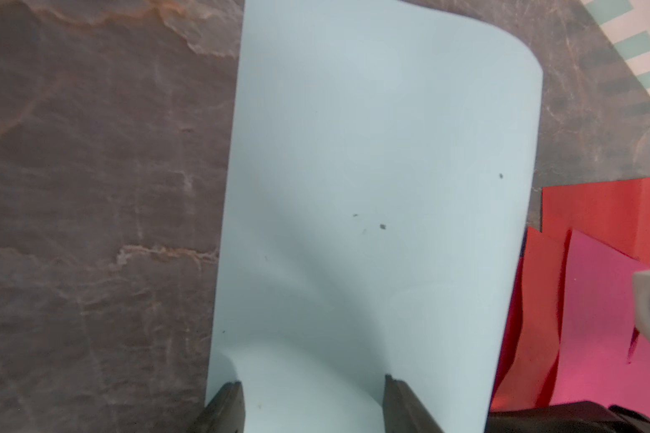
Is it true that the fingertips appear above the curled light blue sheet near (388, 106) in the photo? No.
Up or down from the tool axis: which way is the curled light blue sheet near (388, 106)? Shift up.
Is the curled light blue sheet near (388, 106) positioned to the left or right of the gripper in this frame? Easy: right.
